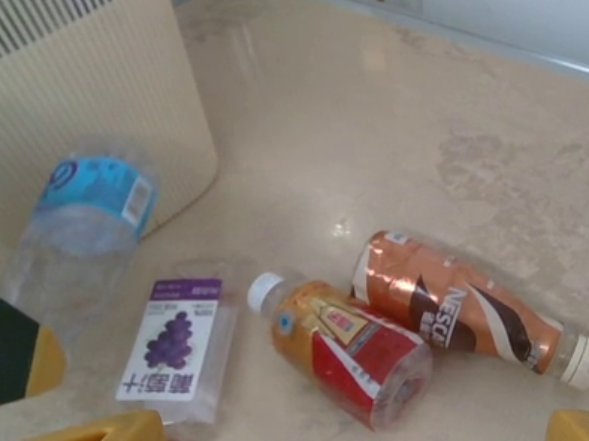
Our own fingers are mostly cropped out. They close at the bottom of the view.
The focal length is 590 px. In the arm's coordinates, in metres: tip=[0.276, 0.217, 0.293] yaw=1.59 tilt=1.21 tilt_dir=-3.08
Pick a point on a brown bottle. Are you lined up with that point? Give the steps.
Brown bottle: at (467, 304)
Spot straight below the gripper: below the picture
Offset right in the picture ≈ 0.044 m
Offset up in the picture ≈ 0.175 m
Picture right, in the arm's axes = (cos(yaw), sin(yaw)) = (cos(1.59), sin(1.59)) = (-0.019, 1.000)
Picture up, in the arm's axes = (-sin(yaw), cos(yaw)) = (-1.000, -0.019)
Move = offset right × picture right + offset up × picture up = 0.044 × (-0.019, 1.000) + 0.175 × (-1.000, -0.019) = (-0.176, 0.041) m
New position = tip + move = (0.276, 0.217) + (-0.176, 0.041) = (0.100, 0.258) m
Length of the move = √((-0.176)² + 0.041²) = 0.181 m
Lined up (within 0.02 m)? 0.181 ≥ 0.02, so no
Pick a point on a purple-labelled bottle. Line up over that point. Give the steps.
Purple-labelled bottle: at (183, 346)
Spot straight below the gripper: below the picture
Offset right in the picture ≈ -0.143 m
Offset up in the picture ≈ 0.165 m
Picture right, in the arm's axes = (cos(yaw), sin(yaw)) = (cos(1.59), sin(1.59)) = (-0.019, 1.000)
Picture up, in the arm's axes = (-sin(yaw), cos(yaw)) = (-1.000, -0.019)
Move = offset right × picture right + offset up × picture up = -0.143 × (-0.019, 1.000) + 0.165 × (-1.000, -0.019) = (-0.162, -0.146) m
New position = tip + move = (0.276, 0.217) + (-0.162, -0.146) = (0.114, 0.071) m
Length of the move = √((-0.162)² + (-0.146)²) = 0.218 m
Lined up before moving (within 0.02 m)? 0.218 ≥ 0.02, so no
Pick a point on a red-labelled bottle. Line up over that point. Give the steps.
Red-labelled bottle: at (347, 352)
Spot straight below the gripper: below the picture
Offset right in the picture ≈ -0.030 m
Offset up in the picture ≈ 0.144 m
Picture right, in the arm's axes = (cos(yaw), sin(yaw)) = (cos(1.59), sin(1.59)) = (-0.019, 1.000)
Picture up, in the arm's axes = (-sin(yaw), cos(yaw)) = (-1.000, -0.019)
Move = offset right × picture right + offset up × picture up = -0.030 × (-0.019, 1.000) + 0.144 × (-1.000, -0.019) = (-0.143, -0.033) m
New position = tip + move = (0.276, 0.217) + (-0.143, -0.033) = (0.133, 0.184) m
Length of the move = √((-0.143)² + (-0.033)²) = 0.147 m
Lined up before moving (within 0.02 m)? 0.147 ≥ 0.02, so no
